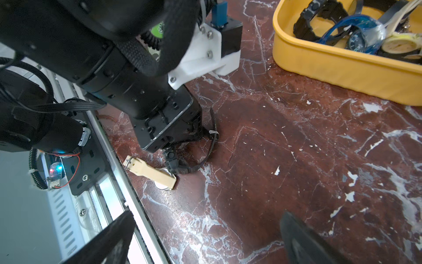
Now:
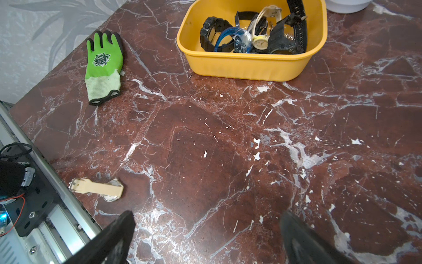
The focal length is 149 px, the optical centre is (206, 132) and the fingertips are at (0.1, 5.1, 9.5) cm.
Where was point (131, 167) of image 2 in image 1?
[186, 159]
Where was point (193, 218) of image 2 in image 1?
[252, 243]
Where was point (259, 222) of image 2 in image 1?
out of view
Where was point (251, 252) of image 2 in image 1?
out of view
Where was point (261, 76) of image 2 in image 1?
[378, 91]
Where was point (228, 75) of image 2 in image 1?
[326, 78]
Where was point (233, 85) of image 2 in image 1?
[328, 92]
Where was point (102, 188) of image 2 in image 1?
[155, 175]
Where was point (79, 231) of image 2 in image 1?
[125, 208]
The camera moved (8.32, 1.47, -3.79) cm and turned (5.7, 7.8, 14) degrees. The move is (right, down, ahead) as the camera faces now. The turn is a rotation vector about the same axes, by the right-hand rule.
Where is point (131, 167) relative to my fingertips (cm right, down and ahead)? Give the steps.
In image 1: (186, 159)
Lens distortion: small
Without the rotation = (186, 159) rotated by (-5.7, -7.8, -14) degrees = (174, 182)
Disparity in x = 174 − 131 = 43 px
Pixels from centre = 174 − 206 = -32 px
Depth = (focal length × move right − pixels from centre × move ahead) ÷ disparity = (149 × 8.32 − (-32) × (-3.79)) ÷ 43 = (1239.68 − 121.28) ÷ 43 = 1118.4 ÷ 43 = 26.0 cm
Right of the camera ≈ -13.0 cm
Down from the camera ≈ 5.6 cm
Offset = (right, down, depth) − fingertips = (-13.0, 5.6, 26.0) − (0.1, 5.1, 9.5) = (-13.1, 0.5, 16.5) cm
If I closed now, would that point be between the fingertips? no
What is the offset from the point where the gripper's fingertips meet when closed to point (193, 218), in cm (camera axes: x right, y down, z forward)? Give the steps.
In image 1: (252, 243)
Lens distortion: small
Without the rotation = (252, 243) rotated by (-5.7, -7.8, -14) degrees = (261, 249)
Disparity in x = 261 − 193 = 68 px
Pixels from centre = 261 − 206 = 55 px
Depth = (focal length × move right − pixels from centre × move ahead) ÷ disparity = (149 × 8.32 − 55 × (-3.79)) ÷ 68 = (1239.68 − (-208.45)) ÷ 68 = 1448.13 ÷ 68 = 21.3 cm
Right of the camera ≈ -1.8 cm
Down from the camera ≈ 11.4 cm
Offset = (right, down, depth) − fingertips = (-1.8, 11.4, 21.3) − (0.1, 5.1, 9.5) = (-1.9, 6.3, 11.8) cm
If I closed now, would that point be between the fingertips? no
